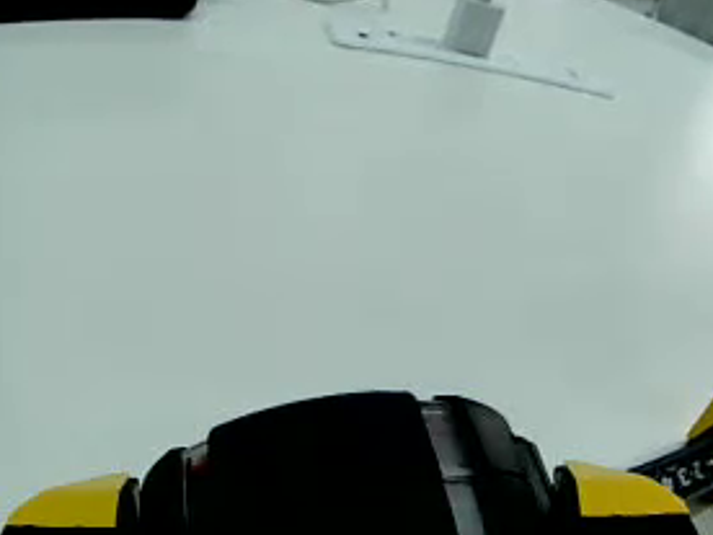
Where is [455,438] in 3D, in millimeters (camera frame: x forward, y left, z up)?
(80, -15, -26)

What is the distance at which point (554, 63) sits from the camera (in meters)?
0.52

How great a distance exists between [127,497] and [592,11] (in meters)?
1.02

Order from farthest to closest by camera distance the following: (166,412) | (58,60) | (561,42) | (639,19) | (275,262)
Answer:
(639,19) > (561,42) > (58,60) > (275,262) > (166,412)

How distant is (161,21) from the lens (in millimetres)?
368

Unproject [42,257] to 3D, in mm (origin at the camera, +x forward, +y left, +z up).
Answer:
(192, 124, 1)

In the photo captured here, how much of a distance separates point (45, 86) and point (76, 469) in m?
0.23

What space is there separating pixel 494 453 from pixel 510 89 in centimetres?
40.7

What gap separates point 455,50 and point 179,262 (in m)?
0.34

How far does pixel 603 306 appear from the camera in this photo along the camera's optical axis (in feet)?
0.83

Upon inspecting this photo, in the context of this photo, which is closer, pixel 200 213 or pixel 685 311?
pixel 200 213

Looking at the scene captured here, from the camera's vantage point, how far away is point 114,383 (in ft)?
0.55

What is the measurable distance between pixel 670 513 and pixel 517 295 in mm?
167

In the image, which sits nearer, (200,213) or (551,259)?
(200,213)

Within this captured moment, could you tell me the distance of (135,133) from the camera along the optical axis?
0.26 m

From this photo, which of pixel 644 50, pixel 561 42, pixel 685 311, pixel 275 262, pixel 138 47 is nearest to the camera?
pixel 275 262

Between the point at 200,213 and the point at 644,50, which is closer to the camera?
the point at 200,213

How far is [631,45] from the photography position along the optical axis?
729 mm

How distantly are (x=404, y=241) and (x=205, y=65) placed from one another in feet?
0.61

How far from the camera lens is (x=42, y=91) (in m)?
0.27

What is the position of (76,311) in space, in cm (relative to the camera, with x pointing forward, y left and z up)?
(18.1, 10.1, -1.8)

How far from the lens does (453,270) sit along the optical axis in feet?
0.81

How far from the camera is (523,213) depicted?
296 millimetres
